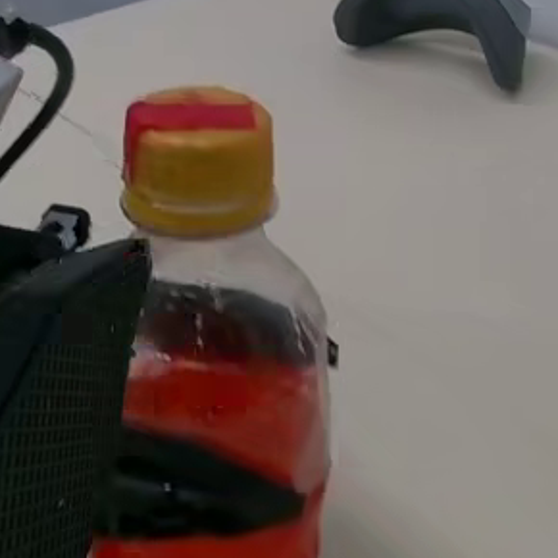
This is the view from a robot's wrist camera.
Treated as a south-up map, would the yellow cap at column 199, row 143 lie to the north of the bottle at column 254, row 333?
no
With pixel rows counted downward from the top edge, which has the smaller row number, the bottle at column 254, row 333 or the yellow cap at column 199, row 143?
the yellow cap
